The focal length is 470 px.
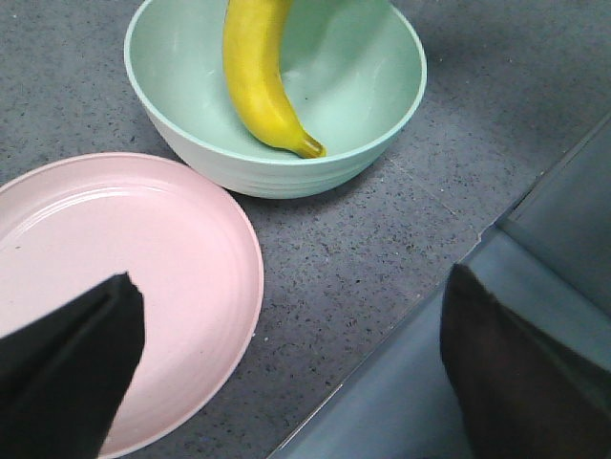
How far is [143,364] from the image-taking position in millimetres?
282

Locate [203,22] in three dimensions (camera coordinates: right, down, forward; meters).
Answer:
(-0.080, -0.144, 0.365)

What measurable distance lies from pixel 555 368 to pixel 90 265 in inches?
11.79

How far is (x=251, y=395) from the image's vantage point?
0.28m

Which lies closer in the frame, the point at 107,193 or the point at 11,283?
the point at 11,283

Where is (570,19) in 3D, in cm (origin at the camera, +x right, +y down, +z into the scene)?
(29.7, -21.2, 53.1)

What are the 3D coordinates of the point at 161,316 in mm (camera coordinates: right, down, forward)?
(-92, 69, 298)

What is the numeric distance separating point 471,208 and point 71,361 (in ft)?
1.13

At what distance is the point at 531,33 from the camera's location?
0.51 meters

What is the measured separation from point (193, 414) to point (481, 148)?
312 mm

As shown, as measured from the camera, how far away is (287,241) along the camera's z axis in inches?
13.35

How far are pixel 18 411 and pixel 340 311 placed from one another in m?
0.26

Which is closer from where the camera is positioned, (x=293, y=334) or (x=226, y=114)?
(x=293, y=334)

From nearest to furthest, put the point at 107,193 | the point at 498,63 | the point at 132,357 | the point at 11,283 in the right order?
1. the point at 132,357
2. the point at 11,283
3. the point at 107,193
4. the point at 498,63

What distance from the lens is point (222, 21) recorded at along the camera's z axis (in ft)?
1.24

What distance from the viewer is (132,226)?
1.075ft

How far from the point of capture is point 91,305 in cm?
8.4

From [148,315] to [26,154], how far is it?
6.53 inches

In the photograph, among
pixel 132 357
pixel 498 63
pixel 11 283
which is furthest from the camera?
pixel 498 63

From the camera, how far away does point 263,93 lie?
0.34m

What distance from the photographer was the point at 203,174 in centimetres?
30.5

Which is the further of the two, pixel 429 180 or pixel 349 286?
pixel 429 180

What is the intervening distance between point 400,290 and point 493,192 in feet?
0.41
